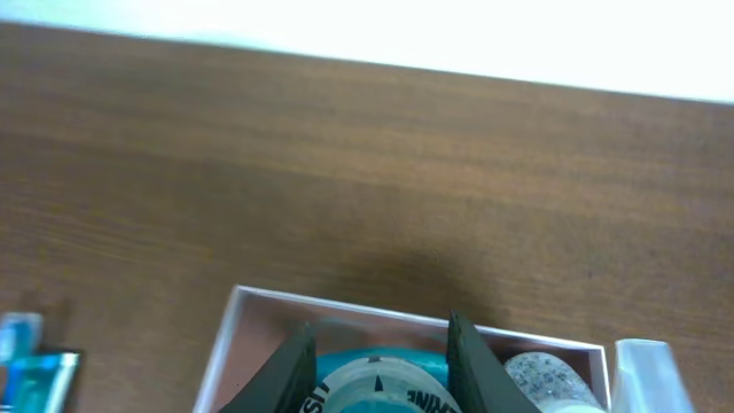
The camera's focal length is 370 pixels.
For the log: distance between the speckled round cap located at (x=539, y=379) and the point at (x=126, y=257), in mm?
Approximately 316 millimeters.

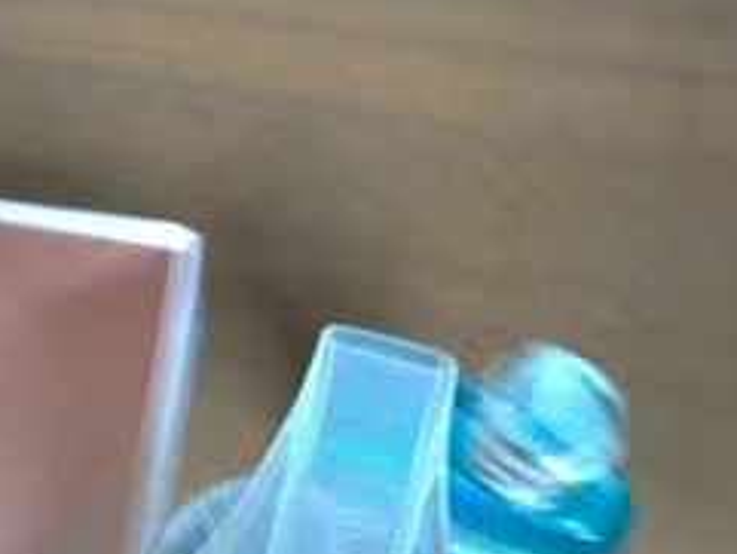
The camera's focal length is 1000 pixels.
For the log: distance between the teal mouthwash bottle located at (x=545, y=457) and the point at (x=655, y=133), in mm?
Approximately 299 millimeters.

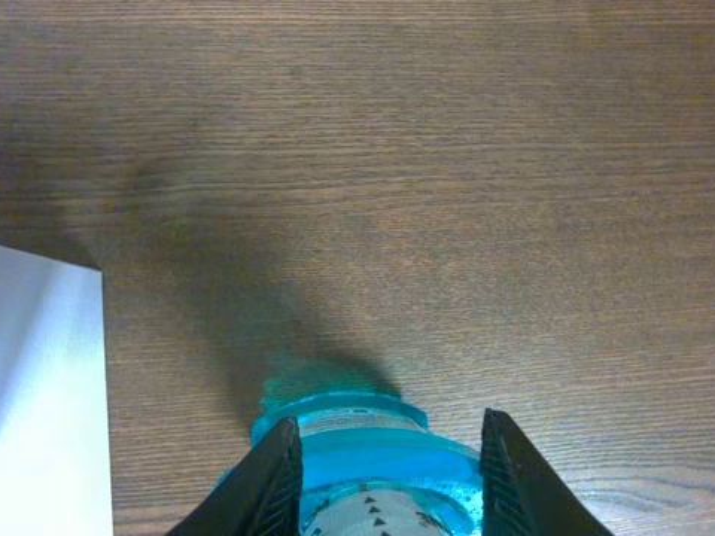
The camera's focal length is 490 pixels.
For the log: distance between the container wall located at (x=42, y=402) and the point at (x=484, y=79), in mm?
Approximately 256 millimeters.

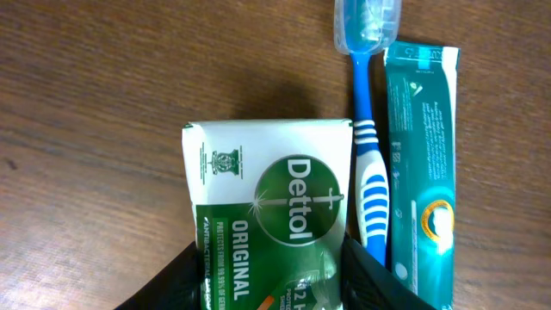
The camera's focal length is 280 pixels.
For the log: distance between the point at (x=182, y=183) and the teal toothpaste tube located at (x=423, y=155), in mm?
Approximately 97 millimeters.

